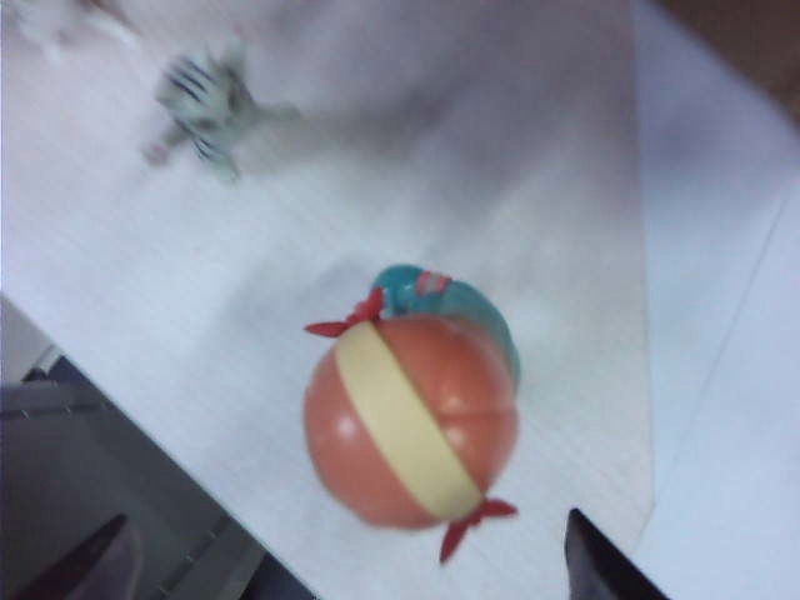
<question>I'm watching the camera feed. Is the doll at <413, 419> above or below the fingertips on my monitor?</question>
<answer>above</answer>
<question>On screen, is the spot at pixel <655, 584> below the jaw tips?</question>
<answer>yes</answer>
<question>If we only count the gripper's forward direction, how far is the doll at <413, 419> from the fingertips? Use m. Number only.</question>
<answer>0.010</answer>
